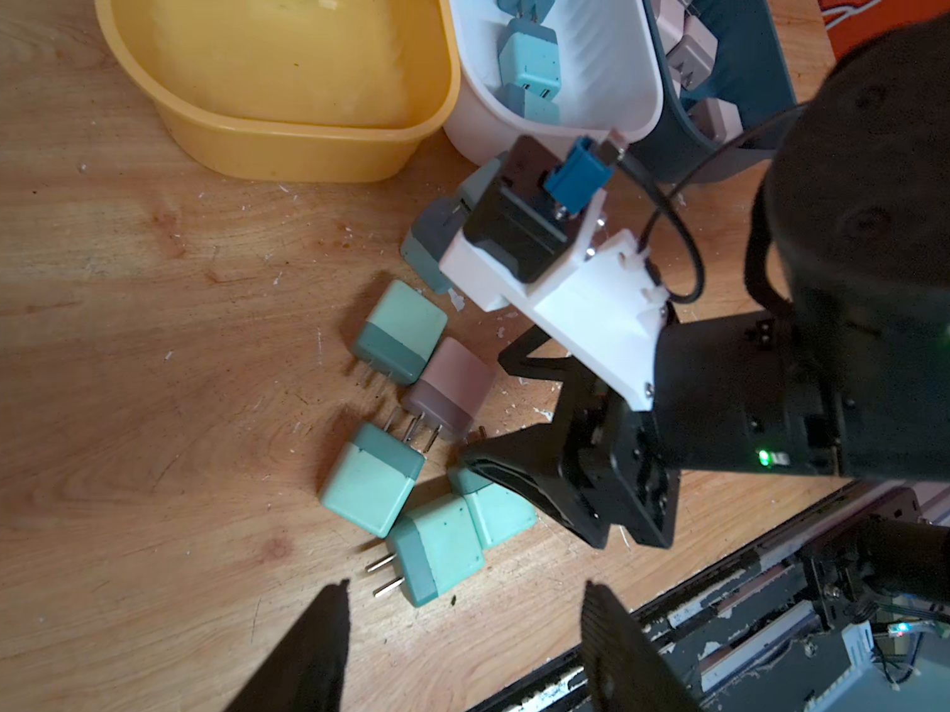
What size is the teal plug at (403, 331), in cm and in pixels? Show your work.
True size ~ 4.9 cm
Edge pixels: (378, 371), (425, 297)
Size in pixels = sqrt((425 - 378)**2 + (371 - 297)**2) = 88 px
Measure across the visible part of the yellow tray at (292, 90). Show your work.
True size ~ 14.6 cm
Edge pixels: (143, 91), (458, 91)
Size in pixels = 458 - 143 = 315 px
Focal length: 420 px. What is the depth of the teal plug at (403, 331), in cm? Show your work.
Distance from the camera = focal length * true size / size in pixels = 420 * 4.9 / 88 = 23.4 cm
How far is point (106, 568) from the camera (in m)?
0.194
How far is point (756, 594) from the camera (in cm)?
35.3
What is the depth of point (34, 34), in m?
0.217
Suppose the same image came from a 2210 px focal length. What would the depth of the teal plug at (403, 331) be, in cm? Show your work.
Distance from the camera = focal length * true size / size in pixels = 2210 * 4.9 / 88 = 123.1 cm
